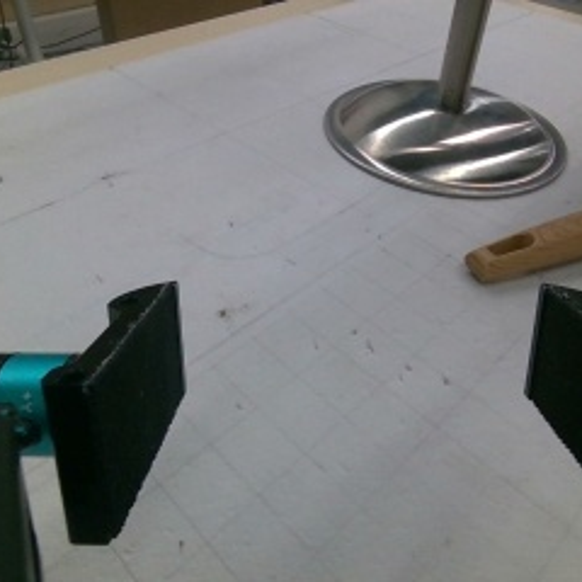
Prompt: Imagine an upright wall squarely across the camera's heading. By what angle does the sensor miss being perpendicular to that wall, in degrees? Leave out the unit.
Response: 46

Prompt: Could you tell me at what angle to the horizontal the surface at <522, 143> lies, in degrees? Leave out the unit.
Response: 8

